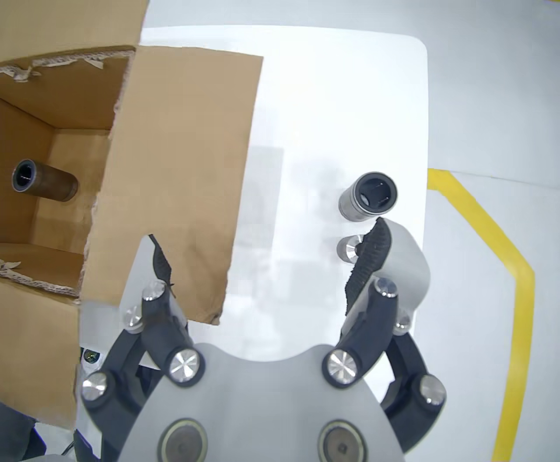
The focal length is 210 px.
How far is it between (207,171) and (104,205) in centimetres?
9.2

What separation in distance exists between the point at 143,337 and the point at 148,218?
11.9 centimetres

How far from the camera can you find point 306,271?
305 mm

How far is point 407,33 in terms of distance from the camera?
998 millimetres

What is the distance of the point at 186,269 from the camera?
159 millimetres

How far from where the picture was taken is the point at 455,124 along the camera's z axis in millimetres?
898

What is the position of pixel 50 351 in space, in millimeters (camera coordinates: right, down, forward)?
(-187, 110, 159)

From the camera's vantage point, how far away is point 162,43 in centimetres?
37.5

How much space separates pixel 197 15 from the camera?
3.766 feet

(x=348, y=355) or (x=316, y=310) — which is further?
(x=316, y=310)

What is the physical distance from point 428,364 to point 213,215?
1076 millimetres

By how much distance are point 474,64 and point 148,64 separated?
60.79 inches

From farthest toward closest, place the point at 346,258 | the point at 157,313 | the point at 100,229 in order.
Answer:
1. the point at 346,258
2. the point at 100,229
3. the point at 157,313

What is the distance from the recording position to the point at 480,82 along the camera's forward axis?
92.2 cm

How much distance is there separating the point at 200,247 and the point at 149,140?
100 millimetres

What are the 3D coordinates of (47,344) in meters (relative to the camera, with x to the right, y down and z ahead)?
(-0.189, 0.104, 0.159)

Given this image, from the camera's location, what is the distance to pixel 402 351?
2.78 inches

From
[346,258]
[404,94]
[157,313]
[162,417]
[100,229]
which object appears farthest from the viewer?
[404,94]

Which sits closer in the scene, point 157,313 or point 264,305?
point 157,313

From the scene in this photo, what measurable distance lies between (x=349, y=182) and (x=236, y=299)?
0.803ft

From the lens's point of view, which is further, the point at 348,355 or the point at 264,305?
the point at 264,305

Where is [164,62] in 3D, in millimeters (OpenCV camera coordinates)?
(-95, -143, 178)

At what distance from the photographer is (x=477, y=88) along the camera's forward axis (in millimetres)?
920
